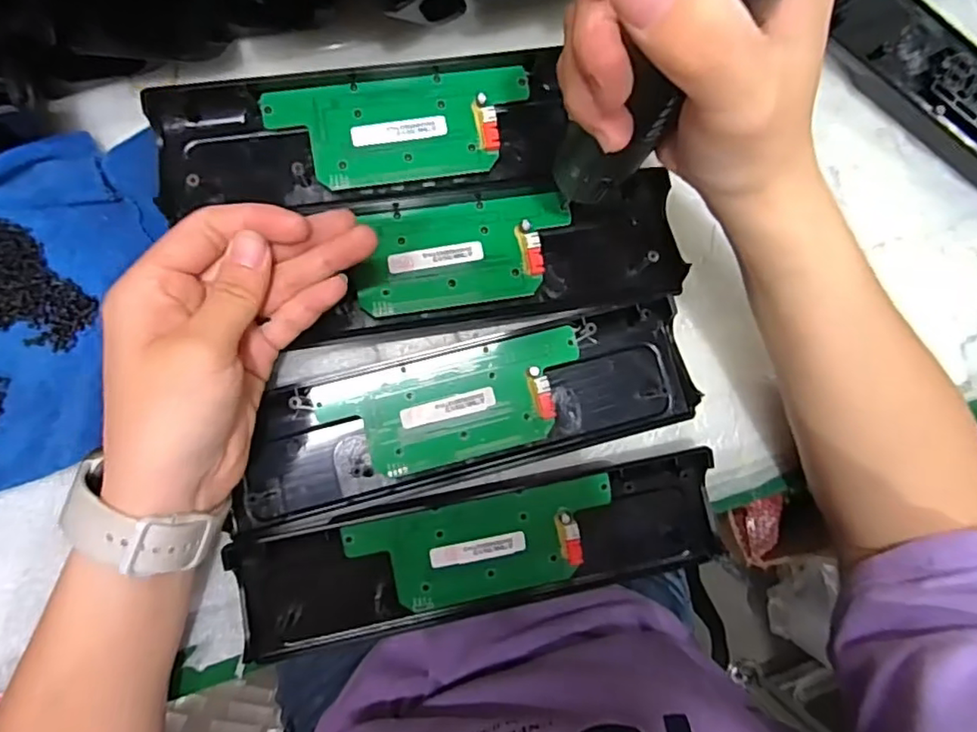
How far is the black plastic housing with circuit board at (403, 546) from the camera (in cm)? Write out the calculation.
Endpoints: (242, 600), (708, 508)
Real size ≈ 24.4 cm
Size in pixels = √((708 - 242)² + (600 - 508)²) = 475 px
Focal length ≈ 600 px
Distance from the camera = focal length × real size / size in pixels = 600 × 24.4 / 475 = 30.8 cm
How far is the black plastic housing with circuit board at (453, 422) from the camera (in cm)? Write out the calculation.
Endpoints: (234, 496), (687, 369)
Real size ≈ 24.6 cm
Size in pixels = √((687 - 234)² + (496 - 369)²) = 470 px
Distance from the camera = focal length × real size / size in pixels = 600 × 24.6 / 470 = 31.4 cm
